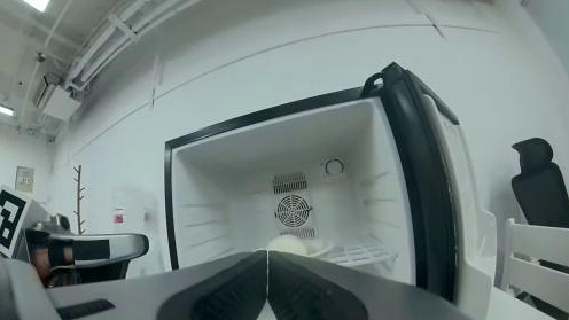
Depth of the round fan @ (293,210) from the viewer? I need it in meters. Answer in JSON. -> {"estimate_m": 0.417}
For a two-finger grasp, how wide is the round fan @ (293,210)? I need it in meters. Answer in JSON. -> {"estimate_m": 0.080}
